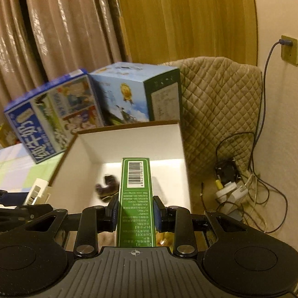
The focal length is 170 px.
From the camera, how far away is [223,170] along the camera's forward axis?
0.722 m

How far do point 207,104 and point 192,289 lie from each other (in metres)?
0.604

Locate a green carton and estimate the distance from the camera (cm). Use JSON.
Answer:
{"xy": [136, 190], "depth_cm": 13.2}

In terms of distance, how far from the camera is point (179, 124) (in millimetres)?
369

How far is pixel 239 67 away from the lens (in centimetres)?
51.1

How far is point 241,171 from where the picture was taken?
2.461 ft

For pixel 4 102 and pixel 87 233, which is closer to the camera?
pixel 87 233

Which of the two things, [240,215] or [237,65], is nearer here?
[237,65]

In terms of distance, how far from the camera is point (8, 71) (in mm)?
1091

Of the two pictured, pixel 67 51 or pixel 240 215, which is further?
pixel 67 51

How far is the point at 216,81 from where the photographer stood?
1.763ft

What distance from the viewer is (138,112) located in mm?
421

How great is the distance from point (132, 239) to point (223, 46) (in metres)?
0.655

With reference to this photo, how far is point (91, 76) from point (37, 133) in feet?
0.818

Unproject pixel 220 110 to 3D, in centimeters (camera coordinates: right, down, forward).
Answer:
(27.1, -14.5, 60.2)

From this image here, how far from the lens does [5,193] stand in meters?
0.170

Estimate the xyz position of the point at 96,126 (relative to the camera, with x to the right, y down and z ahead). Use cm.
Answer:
(-17.1, -7.5, 54.5)

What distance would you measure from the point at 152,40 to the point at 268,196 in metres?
0.763
